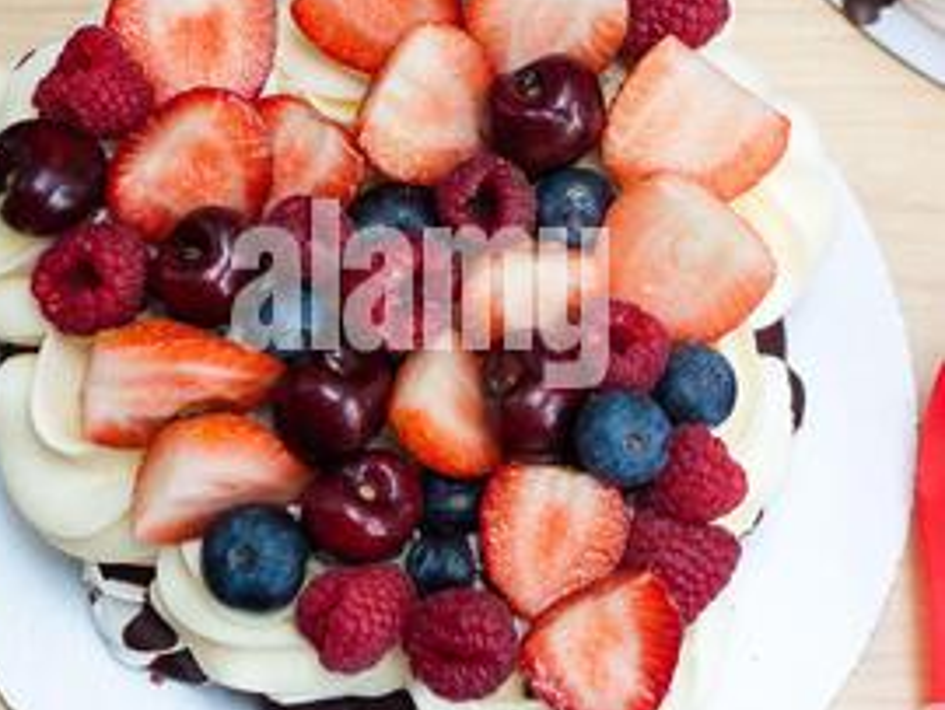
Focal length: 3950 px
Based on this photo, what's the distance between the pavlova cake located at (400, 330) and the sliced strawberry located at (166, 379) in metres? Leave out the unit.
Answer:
0.045
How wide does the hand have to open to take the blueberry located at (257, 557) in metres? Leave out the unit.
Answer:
0.019
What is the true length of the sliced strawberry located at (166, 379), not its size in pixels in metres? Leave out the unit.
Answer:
0.037
